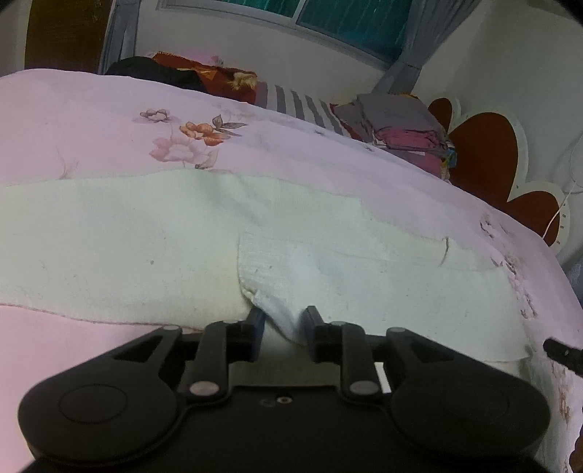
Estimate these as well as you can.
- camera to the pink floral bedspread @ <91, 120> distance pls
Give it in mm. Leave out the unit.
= 219
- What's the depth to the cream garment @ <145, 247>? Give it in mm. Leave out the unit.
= 164
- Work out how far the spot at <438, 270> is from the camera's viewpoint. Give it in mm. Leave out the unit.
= 267
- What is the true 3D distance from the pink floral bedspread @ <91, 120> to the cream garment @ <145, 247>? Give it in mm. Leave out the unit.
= 199
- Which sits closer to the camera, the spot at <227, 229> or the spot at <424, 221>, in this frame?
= spot at <227, 229>
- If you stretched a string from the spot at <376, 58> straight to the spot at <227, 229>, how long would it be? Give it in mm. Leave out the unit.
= 1891
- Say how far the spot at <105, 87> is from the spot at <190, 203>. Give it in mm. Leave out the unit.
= 284
